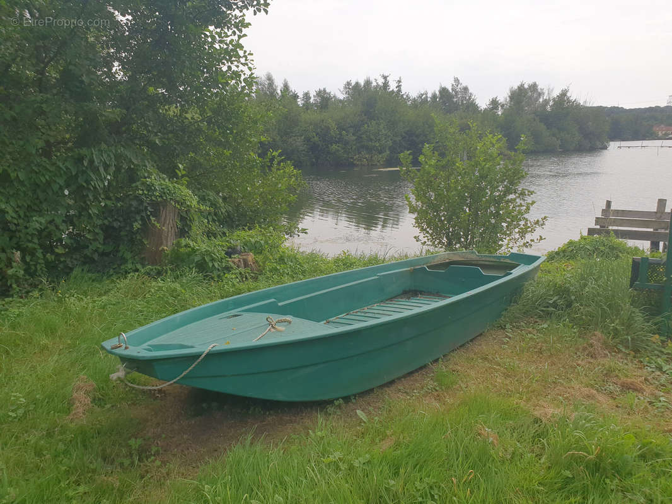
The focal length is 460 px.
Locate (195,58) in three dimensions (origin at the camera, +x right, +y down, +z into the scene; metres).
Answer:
(-2.00, -2.75, 6.49)

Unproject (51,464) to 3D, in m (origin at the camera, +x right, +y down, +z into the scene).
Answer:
(-1.64, 1.23, 2.64)

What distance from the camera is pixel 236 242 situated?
6816 millimetres

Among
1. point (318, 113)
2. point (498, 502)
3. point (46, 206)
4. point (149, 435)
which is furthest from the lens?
point (318, 113)

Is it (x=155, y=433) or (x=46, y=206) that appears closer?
(x=155, y=433)

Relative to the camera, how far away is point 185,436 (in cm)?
311

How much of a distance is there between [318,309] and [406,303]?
1.25m

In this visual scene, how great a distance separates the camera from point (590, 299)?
16.6ft

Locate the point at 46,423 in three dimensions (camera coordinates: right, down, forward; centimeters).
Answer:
(-191, 113, 302)

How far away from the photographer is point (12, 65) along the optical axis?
5.16 metres

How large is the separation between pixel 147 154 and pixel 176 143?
661 millimetres

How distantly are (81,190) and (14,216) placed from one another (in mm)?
846

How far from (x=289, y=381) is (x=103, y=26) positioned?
17.5 feet

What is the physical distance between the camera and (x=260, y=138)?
792cm

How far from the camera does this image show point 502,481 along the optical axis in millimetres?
2373

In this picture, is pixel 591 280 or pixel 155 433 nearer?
pixel 155 433

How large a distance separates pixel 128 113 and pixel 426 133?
48782mm

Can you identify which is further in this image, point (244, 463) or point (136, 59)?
point (136, 59)

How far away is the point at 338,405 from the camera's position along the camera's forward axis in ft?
11.6

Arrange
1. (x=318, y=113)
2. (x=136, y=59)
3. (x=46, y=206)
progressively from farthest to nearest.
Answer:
(x=318, y=113), (x=136, y=59), (x=46, y=206)

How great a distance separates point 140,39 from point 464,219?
19.6 ft

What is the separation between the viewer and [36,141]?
4992mm

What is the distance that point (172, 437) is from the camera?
309 cm
